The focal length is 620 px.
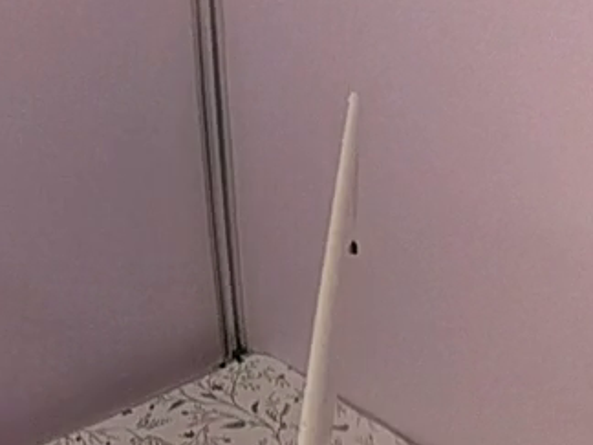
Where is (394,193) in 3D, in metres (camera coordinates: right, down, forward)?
(0.104, -0.031, 0.657)

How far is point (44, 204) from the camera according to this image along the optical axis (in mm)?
736

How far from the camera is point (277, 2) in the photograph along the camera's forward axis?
71.7 cm

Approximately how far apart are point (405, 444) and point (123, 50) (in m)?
0.607

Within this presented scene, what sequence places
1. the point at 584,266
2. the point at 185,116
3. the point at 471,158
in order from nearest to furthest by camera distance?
the point at 584,266
the point at 471,158
the point at 185,116

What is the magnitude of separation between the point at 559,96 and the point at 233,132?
479mm

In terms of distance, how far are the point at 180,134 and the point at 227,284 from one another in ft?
0.801

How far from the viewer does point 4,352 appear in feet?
2.409

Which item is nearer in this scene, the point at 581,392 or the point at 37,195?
the point at 581,392

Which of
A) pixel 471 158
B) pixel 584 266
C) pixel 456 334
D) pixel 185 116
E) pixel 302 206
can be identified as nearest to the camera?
pixel 584 266

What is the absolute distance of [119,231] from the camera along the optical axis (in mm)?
817

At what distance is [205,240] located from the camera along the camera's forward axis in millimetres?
918

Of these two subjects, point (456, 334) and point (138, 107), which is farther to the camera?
point (138, 107)

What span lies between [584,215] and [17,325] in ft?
2.189

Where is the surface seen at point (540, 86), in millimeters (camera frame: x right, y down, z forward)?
(206, -116, 494)

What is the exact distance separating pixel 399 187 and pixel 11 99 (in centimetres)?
45.6

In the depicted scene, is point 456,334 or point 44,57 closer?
point 456,334

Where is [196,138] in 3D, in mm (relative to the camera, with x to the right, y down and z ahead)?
(-140, -119, 866)

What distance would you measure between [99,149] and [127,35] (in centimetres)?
14.9

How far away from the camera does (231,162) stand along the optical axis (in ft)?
2.869

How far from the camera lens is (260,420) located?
2.576ft

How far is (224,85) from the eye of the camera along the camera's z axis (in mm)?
839

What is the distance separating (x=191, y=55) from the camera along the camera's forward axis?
0.825 meters
